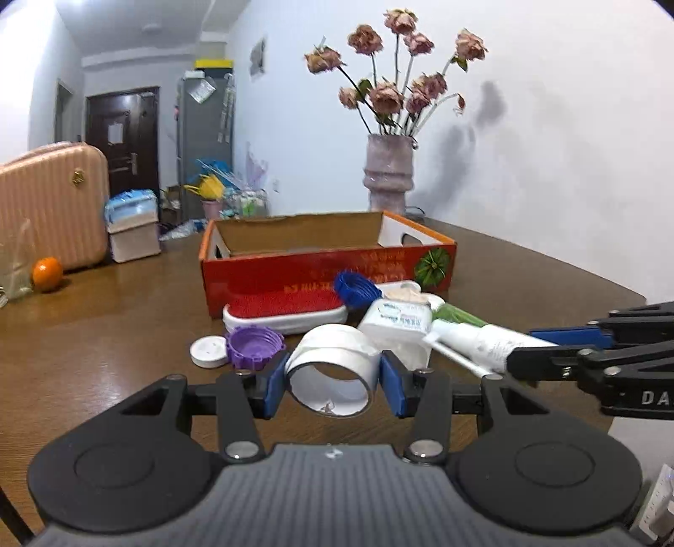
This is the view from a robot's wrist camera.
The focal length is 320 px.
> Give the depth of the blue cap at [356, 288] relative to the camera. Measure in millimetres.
331 millimetres.
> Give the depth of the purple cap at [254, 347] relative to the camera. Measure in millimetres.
270 millimetres.
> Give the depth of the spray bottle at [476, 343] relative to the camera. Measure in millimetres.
175 millimetres.
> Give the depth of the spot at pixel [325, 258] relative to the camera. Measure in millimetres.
346 millimetres.
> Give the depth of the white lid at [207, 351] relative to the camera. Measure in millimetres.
264 millimetres.
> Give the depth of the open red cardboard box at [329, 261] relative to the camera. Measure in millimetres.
349 millimetres.
